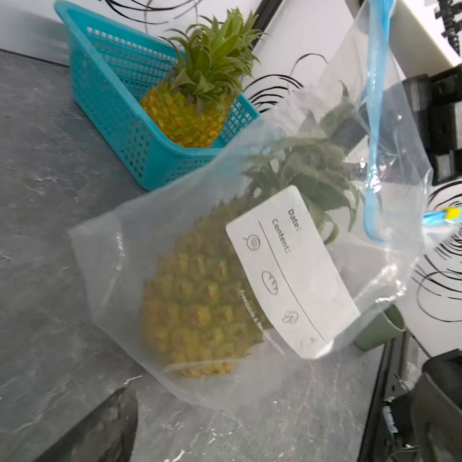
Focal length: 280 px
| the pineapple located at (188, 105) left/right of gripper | left |
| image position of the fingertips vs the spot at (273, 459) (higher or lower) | higher |
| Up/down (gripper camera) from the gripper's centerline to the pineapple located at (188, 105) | up |
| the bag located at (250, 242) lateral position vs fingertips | left by 0.5 in |
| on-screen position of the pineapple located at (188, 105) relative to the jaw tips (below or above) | above |
